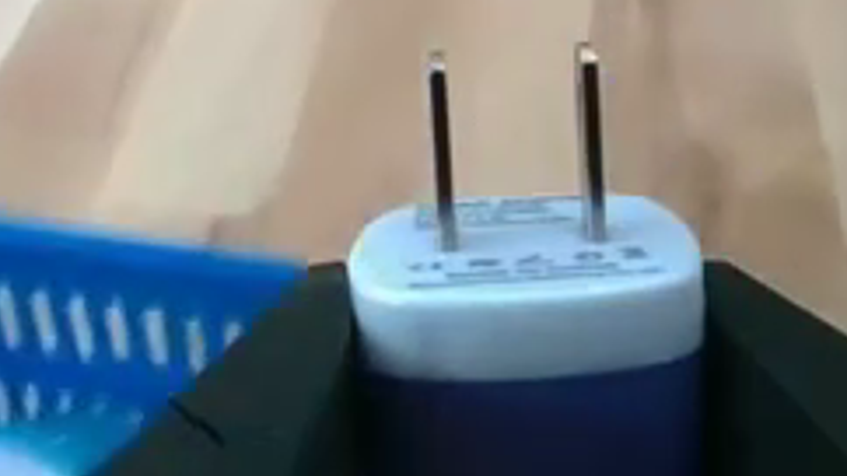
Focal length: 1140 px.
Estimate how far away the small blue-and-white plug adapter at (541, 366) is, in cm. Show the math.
True size ~ 2.5 cm
Edges: (367, 379), (698, 356)
Size in the image = sqrt((698 - 367)**2 + (379 - 356)**2) = 332 px
Depth = focal length * true size / size in the image = 1140 * 2.5 / 332 = 8.6 cm
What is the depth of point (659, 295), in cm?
8.3
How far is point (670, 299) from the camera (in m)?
0.083
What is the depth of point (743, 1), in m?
0.322
